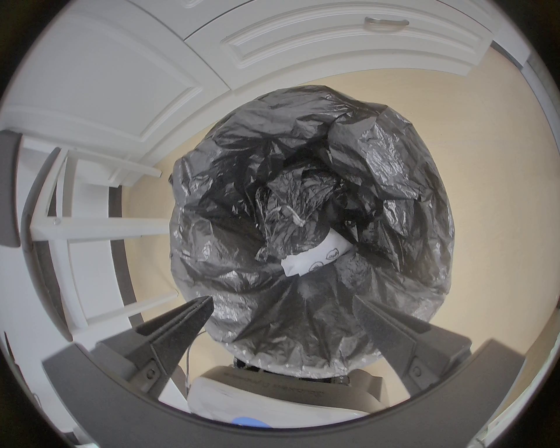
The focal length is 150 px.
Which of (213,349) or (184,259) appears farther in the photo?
(213,349)

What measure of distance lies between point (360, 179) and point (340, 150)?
1.03 inches

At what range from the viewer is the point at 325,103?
0.271 ft

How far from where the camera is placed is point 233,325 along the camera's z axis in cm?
12.5

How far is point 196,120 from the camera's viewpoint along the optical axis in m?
0.380

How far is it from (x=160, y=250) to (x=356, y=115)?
0.723m

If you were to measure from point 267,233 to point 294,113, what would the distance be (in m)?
0.117

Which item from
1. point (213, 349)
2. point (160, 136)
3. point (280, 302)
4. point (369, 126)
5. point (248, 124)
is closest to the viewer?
point (369, 126)

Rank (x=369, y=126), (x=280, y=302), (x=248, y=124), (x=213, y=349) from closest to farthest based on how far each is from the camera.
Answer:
(x=369, y=126), (x=248, y=124), (x=280, y=302), (x=213, y=349)

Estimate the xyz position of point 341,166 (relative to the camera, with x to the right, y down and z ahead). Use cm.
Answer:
(4.5, -4.2, 10.2)

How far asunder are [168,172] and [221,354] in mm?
729

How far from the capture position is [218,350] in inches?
17.29

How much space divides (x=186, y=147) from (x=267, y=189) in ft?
1.673

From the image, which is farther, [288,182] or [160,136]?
[160,136]

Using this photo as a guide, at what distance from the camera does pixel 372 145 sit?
7.4 centimetres

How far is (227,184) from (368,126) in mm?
123

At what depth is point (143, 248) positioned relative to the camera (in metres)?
0.575

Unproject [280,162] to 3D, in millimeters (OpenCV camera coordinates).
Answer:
(1, -57, 133)

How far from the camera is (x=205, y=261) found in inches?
5.53

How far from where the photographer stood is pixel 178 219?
0.441 ft

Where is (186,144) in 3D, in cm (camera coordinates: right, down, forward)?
(-34.1, -29.4, 45.8)

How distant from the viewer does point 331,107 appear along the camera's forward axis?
81mm

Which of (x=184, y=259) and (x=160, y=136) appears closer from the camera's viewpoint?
(x=184, y=259)
